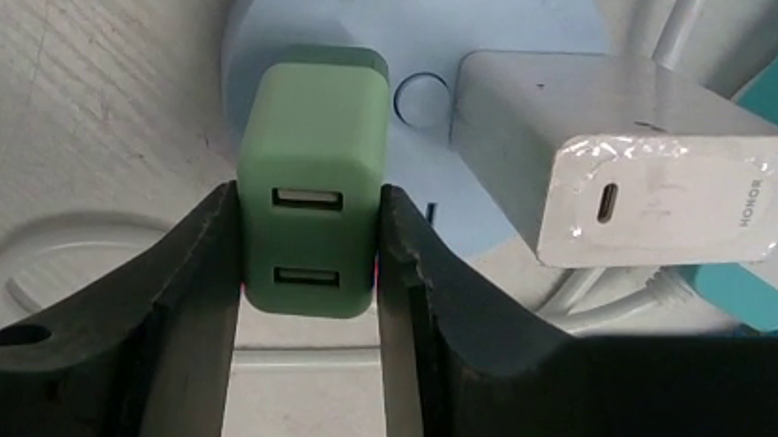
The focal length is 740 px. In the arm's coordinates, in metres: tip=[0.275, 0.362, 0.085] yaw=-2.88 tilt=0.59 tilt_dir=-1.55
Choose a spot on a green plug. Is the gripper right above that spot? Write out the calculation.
Green plug: pixel (314, 143)
Going straight down, the gripper lands at: (310, 203)
Error right in the picture ≈ 0.000 m
Error up in the picture ≈ 0.018 m
Picture right, in the arm's axes = (cos(yaw), sin(yaw)) = (cos(-2.88), sin(-2.88)) = (-0.966, -0.259)
Picture up, in the arm's axes = (-sin(yaw), cos(yaw)) = (0.259, -0.966)
Move = error right * picture right + error up * picture up = 0.000 * (-0.966, -0.259) + 0.018 * (0.259, -0.966) = (0.005, -0.017) m
Target = tip + move = (0.275, 0.362) + (0.005, -0.017) = (0.280, 0.345) m
Distance to move = sqrt(0.005^2 + (-0.017)^2) = 0.018 m
Lined up (within 0.02 m)? 0.018 < 0.02, so yes
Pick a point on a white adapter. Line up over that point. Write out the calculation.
White adapter: pixel (617, 165)
Going straight down, the gripper lands at: (310, 203)
Error right in the picture ≈ 0.056 m
Error up in the picture ≈ 0.011 m
Picture right, in the arm's axes = (cos(yaw), sin(yaw)) = (cos(-2.88), sin(-2.88)) = (-0.966, -0.259)
Picture up, in the arm's axes = (-sin(yaw), cos(yaw)) = (0.259, -0.966)
Move = error right * picture right + error up * picture up = 0.056 * (-0.966, -0.259) + 0.011 * (0.259, -0.966) = (-0.051, -0.025) m
Target = tip + move = (0.275, 0.362) + (-0.051, -0.025) = (0.224, 0.337) m
Distance to move = sqrt((-0.051)^2 + (-0.025)^2) = 0.057 m
Already lined up (within 0.02 m)? 0.057 >= 0.02, so no
